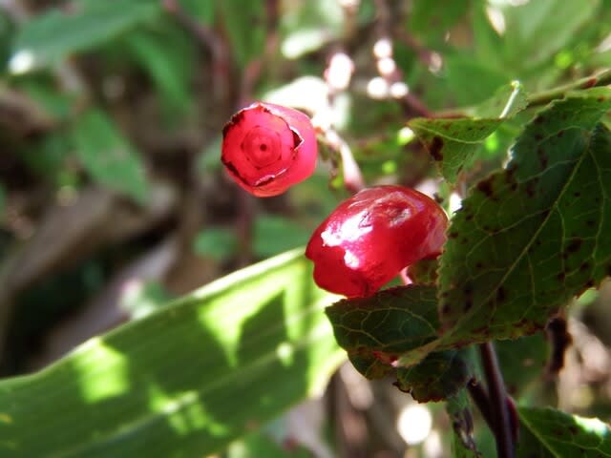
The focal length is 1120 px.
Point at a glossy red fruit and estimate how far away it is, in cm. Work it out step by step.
Pixel: (375, 239)
Opposite edges: (314, 270), (439, 206)
Apparent size = √((439 − 314)² + (270 − 206)²) = 140 px
True size ≈ 1.2 cm
Depth = focal length × true size ÷ apparent size = 1120 × 1.2 ÷ 140 = 9.6 cm
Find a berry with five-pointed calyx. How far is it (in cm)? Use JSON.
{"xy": [268, 148], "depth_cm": 9.4}
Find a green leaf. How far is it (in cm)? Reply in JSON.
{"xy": [468, 131], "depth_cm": 9.1}
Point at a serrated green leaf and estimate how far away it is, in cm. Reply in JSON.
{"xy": [385, 326], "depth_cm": 9.3}
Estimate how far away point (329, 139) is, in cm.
11.1
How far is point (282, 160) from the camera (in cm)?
9.5
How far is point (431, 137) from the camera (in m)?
0.093
